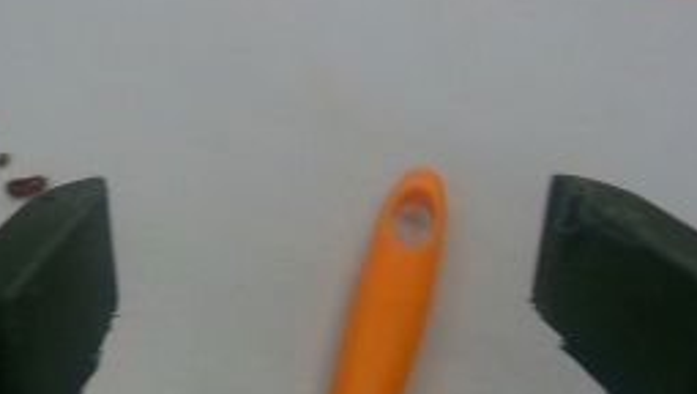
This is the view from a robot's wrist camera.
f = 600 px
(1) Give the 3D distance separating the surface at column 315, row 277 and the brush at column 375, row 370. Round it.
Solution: 4 cm
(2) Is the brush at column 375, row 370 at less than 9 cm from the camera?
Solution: nope
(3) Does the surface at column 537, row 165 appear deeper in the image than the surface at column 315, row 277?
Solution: yep
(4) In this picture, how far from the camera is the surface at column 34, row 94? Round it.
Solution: 25 cm
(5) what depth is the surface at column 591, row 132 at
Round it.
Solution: 26 cm
